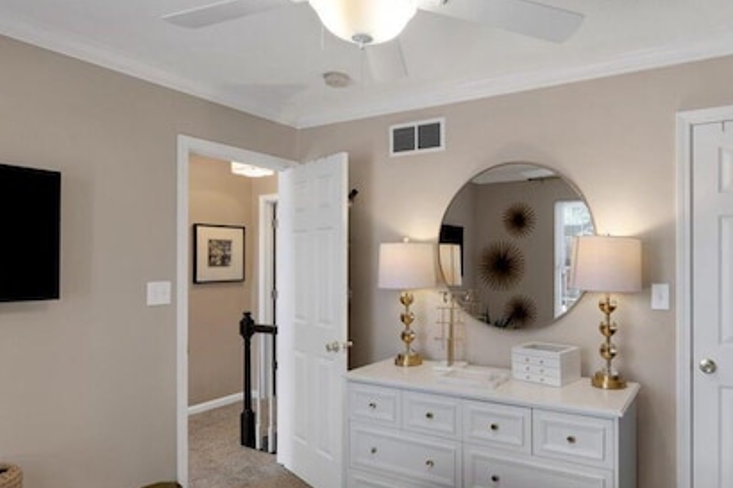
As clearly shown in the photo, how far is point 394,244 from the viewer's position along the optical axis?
3.13 metres

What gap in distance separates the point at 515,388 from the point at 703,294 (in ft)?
3.28

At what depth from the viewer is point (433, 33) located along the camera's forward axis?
2440mm

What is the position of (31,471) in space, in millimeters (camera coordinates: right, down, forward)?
(-1477, 1022, 2565)

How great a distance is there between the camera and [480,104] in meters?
3.05

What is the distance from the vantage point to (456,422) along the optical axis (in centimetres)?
246

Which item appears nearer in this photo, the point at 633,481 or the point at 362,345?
the point at 633,481

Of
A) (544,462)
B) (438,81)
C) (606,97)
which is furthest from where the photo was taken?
(438,81)

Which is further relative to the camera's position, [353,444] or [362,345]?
[362,345]

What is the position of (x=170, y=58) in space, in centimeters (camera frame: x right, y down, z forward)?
(-99, -96, 294)

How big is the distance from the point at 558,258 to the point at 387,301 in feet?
3.91

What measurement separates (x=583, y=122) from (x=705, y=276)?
3.25 ft

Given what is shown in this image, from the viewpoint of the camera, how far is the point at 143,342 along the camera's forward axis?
3017mm

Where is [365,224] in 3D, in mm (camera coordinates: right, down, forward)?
(12, -129, 3600)

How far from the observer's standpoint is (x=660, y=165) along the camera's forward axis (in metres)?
2.44

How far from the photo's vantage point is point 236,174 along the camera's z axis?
5.48 m

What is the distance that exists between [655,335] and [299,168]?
7.92 ft

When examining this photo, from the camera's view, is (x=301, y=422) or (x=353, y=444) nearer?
(x=353, y=444)

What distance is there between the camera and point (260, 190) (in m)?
5.63

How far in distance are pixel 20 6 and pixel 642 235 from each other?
294 centimetres

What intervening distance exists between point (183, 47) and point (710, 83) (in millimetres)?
2558

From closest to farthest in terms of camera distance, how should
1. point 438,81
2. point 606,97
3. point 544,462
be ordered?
1. point 544,462
2. point 606,97
3. point 438,81

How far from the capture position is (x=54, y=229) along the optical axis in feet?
8.45
